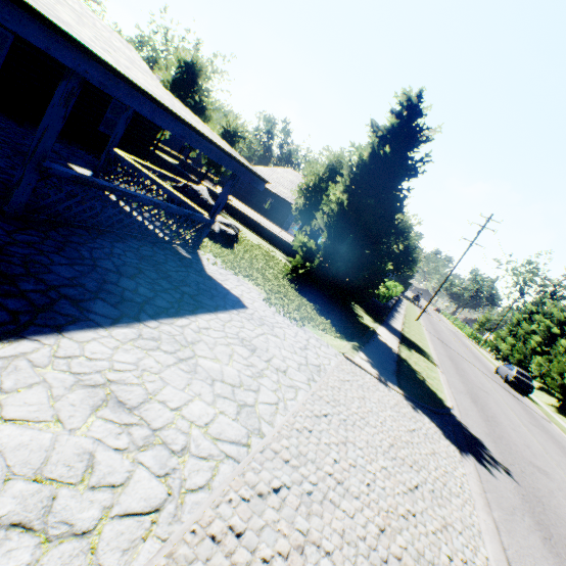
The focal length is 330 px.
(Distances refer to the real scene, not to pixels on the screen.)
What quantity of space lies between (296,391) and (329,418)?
69cm

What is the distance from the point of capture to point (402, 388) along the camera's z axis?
9.02 meters

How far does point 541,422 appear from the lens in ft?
62.8

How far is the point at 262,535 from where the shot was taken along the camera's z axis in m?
3.03

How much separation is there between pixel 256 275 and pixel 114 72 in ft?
24.7

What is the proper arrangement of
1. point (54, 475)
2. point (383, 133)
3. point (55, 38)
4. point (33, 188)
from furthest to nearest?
point (383, 133) > point (33, 188) > point (55, 38) > point (54, 475)

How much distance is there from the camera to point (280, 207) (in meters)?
43.1

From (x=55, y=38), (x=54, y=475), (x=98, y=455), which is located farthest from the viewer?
(x=55, y=38)

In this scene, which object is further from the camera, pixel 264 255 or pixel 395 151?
pixel 264 255

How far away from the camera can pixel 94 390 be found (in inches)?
136

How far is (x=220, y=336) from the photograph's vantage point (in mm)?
6014

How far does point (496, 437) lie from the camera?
34.2ft

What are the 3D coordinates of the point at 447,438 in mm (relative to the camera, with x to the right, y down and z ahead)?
(3917, 3664, 7743)

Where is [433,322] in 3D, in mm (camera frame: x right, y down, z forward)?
(22394, 5709, 47787)

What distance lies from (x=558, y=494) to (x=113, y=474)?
11357mm

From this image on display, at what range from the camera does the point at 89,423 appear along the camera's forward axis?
3.11 m

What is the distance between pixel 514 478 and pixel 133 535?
29.9 ft

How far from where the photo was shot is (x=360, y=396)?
23.1 feet

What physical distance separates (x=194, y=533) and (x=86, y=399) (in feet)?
5.19

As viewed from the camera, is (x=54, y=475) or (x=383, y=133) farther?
(x=383, y=133)

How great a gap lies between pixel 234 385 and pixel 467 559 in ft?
12.2

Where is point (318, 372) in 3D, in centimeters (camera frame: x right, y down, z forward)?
(77, 189, 706)

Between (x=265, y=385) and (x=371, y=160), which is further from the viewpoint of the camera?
(x=371, y=160)
